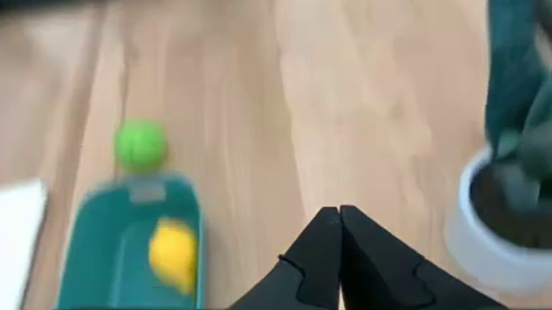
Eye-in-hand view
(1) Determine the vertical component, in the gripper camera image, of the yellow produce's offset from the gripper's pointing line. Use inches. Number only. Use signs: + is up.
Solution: -5.3
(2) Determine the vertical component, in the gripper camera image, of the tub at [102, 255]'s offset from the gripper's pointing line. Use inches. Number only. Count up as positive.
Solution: -6.3
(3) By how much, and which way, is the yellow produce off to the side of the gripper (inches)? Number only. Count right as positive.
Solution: -4.3
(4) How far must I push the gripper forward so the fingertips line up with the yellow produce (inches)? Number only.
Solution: 7.4
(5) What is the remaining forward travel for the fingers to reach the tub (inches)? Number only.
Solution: 8.4
